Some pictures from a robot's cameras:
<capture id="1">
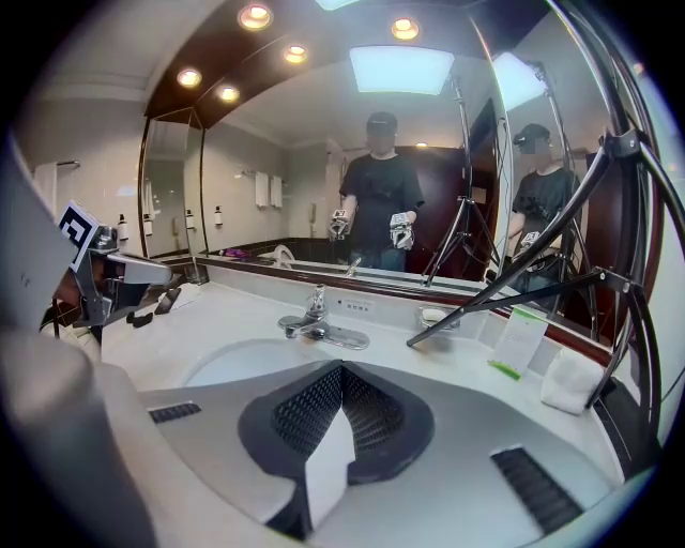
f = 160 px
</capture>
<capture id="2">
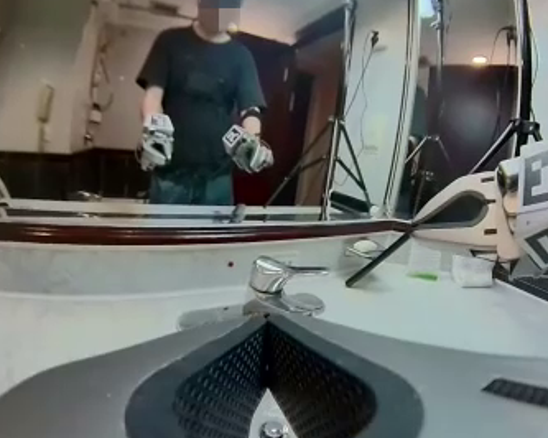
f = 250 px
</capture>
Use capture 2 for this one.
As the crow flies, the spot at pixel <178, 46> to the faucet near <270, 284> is 38.9in.
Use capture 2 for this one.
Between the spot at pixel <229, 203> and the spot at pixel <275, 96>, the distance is 43.9in.
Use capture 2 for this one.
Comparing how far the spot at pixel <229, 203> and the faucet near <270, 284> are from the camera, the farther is the spot at pixel <229, 203>.
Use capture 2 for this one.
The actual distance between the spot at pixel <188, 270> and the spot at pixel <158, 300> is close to 2.9in.
